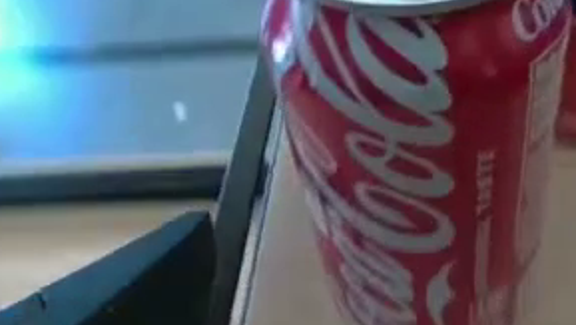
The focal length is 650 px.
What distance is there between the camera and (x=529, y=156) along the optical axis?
127mm

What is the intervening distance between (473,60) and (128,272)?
64 millimetres

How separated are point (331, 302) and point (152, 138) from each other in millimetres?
1723

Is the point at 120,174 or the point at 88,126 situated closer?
the point at 120,174

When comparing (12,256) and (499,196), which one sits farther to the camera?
(12,256)

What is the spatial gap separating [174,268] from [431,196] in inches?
2.27

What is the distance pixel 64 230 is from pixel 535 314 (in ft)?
1.153

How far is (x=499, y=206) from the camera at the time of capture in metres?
0.133

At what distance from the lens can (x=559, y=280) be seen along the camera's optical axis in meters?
0.200

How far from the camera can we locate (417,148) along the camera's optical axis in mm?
120

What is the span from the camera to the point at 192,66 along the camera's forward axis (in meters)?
2.085

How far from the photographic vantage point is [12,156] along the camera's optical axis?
1.936 meters

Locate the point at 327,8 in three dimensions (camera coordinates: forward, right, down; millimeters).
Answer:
(115, 7, -27)

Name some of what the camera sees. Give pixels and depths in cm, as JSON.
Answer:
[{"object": "red cola can", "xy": [415, 102], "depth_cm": 11.3}, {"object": "shelf", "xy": [547, 324], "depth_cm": 19.1}]

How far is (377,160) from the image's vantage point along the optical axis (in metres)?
0.125

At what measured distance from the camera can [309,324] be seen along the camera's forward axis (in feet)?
0.685

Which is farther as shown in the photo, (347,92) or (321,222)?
(321,222)

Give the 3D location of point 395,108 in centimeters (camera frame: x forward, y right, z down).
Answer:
(11.5, 2.0, -1.0)
